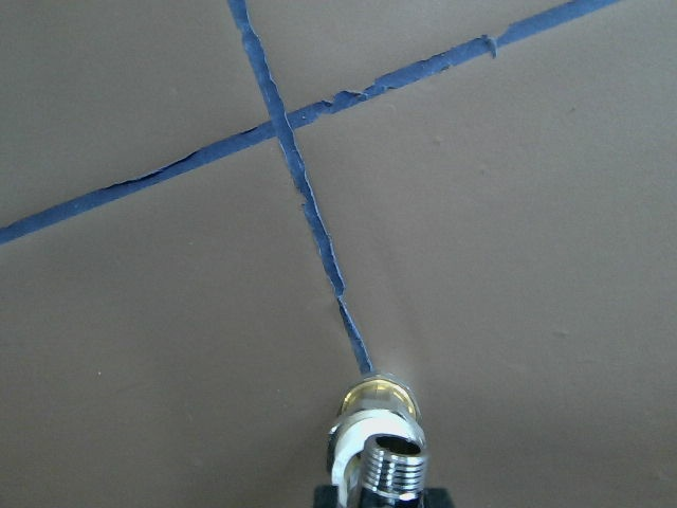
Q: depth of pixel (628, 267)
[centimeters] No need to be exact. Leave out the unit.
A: 27
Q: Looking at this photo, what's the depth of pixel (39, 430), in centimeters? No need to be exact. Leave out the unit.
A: 30
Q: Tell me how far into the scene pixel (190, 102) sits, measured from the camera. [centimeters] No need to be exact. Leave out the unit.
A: 29
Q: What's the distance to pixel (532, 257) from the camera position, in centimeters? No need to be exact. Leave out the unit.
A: 27
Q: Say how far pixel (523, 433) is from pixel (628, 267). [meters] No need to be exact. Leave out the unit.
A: 0.11
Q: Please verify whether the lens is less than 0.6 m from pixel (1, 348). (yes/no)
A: yes
